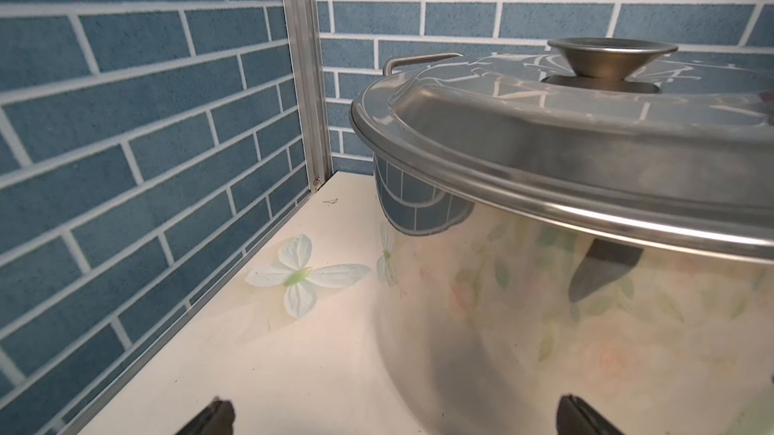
**Question:** Where is the steel lid left-right relative to the gripper fingers, and how far? (Unit: millimetres)
**Answer:** right by 96 millimeters

**Question:** wrist cam: the steel lid above or below the jaws' center line, how far
(Unit: millimetres)
**Answer:** up by 52 millimeters

**Question:** how far forward along the approach axis is the steel lid relative to the finger tips
(Unit: millimetres)
**Answer:** 26 millimeters

